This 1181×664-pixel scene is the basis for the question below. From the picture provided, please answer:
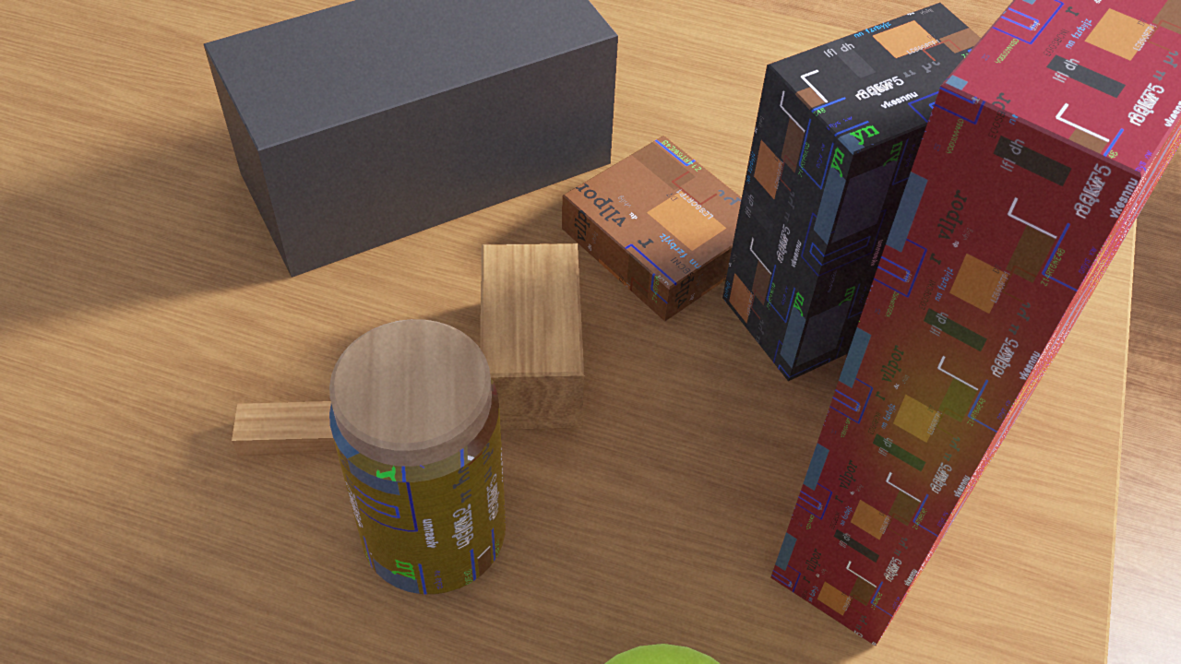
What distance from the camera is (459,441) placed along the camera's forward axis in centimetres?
43.5

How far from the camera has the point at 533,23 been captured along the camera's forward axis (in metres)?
0.62

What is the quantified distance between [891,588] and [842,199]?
0.16 metres

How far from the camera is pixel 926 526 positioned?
43.2 centimetres

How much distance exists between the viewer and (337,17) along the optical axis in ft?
2.02

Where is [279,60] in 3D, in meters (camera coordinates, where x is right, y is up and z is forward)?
(-0.157, 0.137, 0.593)

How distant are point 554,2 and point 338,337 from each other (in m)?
0.21

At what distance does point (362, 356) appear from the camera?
448 millimetres

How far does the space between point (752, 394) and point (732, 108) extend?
0.695ft

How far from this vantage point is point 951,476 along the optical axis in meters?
0.40

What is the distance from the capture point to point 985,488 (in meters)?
0.56

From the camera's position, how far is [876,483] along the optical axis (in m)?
0.43

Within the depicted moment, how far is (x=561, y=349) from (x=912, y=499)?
7.33 inches

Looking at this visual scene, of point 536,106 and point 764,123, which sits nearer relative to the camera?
point 764,123

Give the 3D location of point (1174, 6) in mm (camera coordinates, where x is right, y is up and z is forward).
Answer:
(161, 90, 324)

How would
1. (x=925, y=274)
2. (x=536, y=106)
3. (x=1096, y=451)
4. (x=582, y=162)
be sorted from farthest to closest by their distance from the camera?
(x=582, y=162) > (x=536, y=106) > (x=1096, y=451) > (x=925, y=274)

